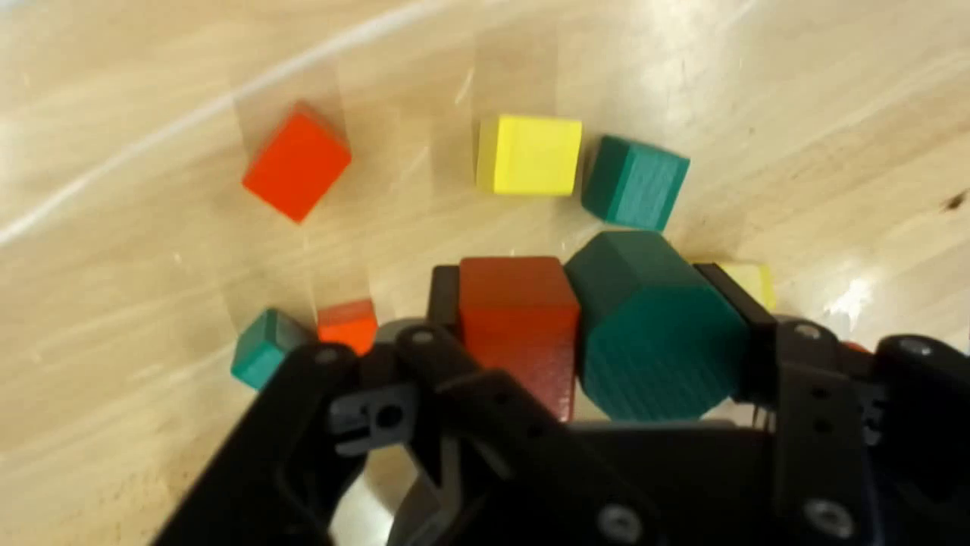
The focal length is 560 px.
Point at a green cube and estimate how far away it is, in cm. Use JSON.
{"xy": [274, 334], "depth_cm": 25.7}
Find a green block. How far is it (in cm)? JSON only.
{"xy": [634, 183], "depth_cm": 27.2}
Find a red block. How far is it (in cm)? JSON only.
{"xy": [298, 167], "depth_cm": 21.9}
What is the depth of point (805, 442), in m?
0.081
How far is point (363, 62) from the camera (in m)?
0.244
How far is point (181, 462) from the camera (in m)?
0.301
